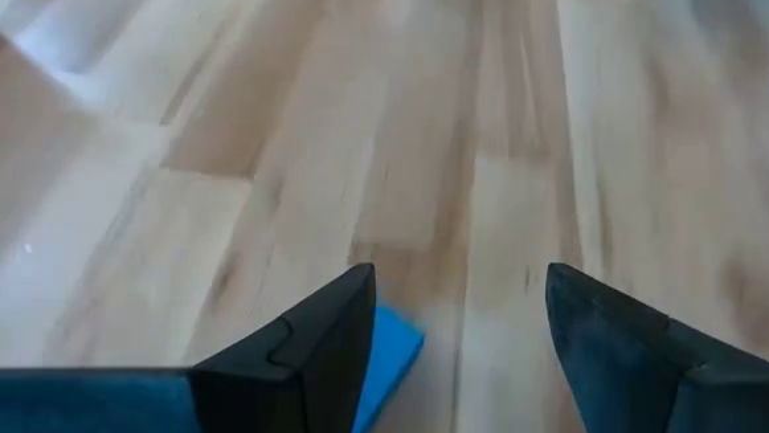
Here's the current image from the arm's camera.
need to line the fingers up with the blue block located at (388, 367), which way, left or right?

left

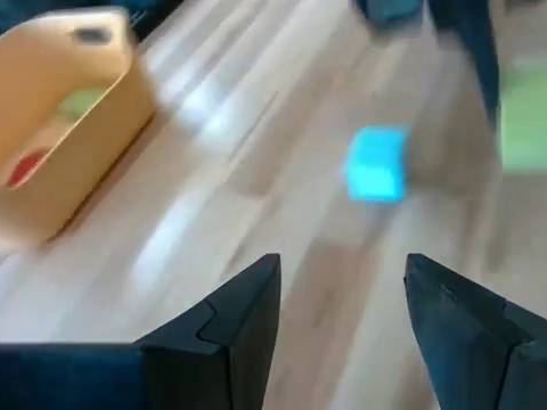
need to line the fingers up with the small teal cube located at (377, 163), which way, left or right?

right

